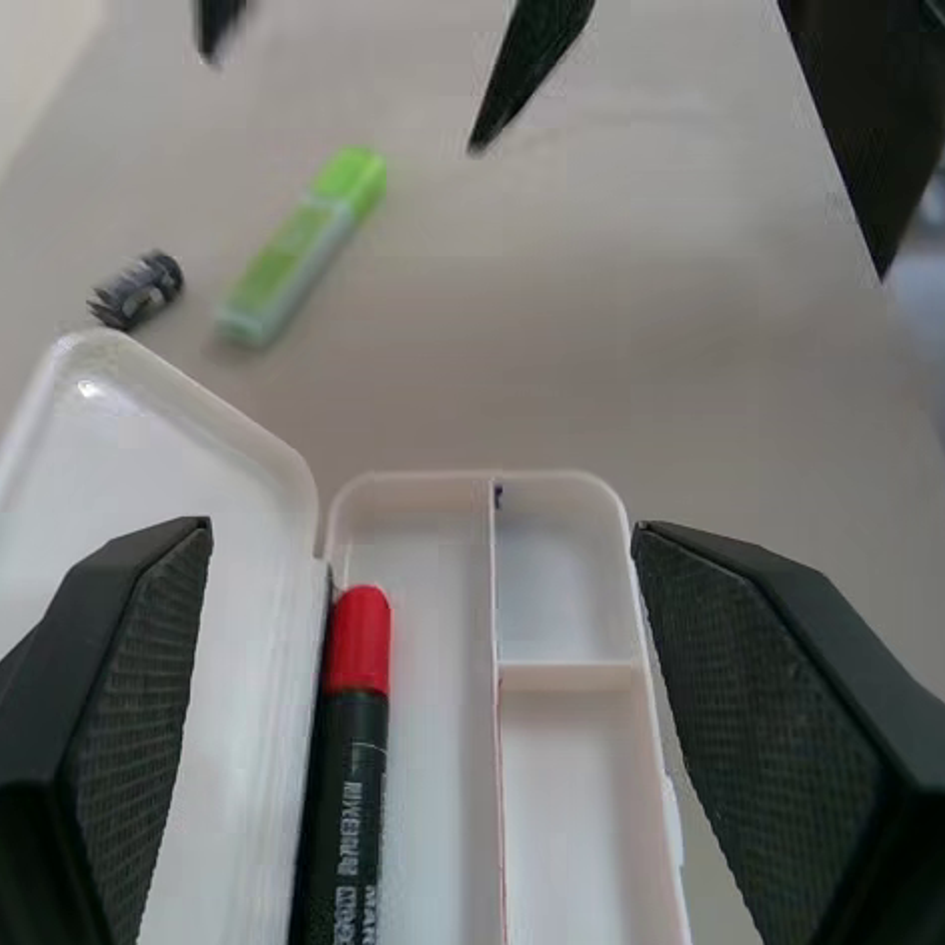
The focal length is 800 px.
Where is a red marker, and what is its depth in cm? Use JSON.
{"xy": [341, 861], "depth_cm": 17.4}
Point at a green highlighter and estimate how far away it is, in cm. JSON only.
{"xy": [345, 191], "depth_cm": 34.9}
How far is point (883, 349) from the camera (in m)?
0.271
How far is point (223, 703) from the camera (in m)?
0.187
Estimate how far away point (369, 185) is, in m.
0.353
